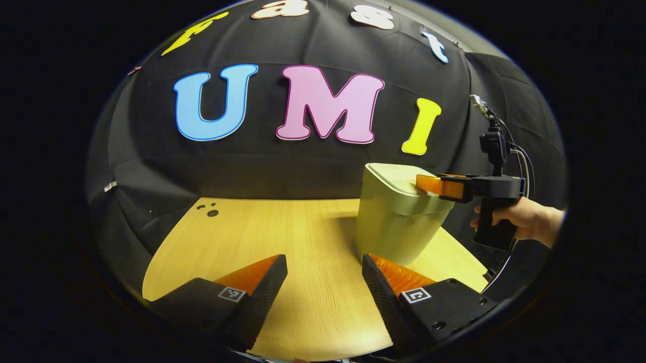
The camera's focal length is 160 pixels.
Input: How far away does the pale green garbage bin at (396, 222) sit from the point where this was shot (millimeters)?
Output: approx. 289 mm
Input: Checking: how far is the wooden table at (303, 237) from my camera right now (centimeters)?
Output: approx. 49.5 cm
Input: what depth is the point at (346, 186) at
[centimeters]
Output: approx. 68.0 cm
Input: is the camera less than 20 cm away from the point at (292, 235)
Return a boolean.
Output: false
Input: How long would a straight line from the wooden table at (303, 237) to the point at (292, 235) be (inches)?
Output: approx. 1.4 in
